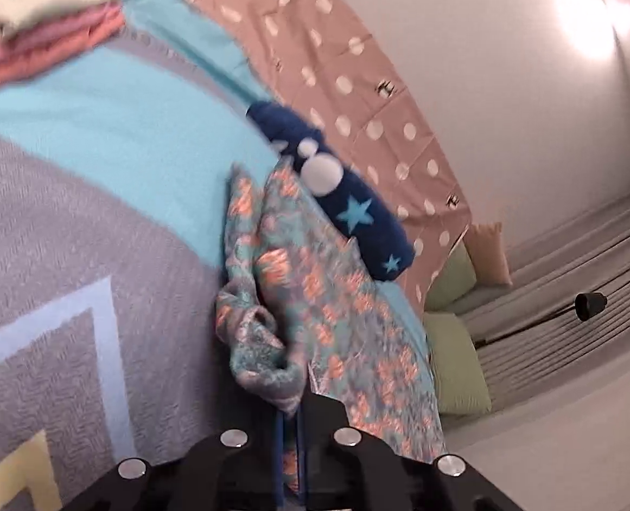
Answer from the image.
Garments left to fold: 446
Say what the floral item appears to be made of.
The floral item appears to be made of soft woven fabric.
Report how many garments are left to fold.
There are 446 garments left to fold.
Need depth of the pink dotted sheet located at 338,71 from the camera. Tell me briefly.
103.7cm.
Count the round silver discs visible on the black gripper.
Four silver discs.
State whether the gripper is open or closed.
The gripper is closed.
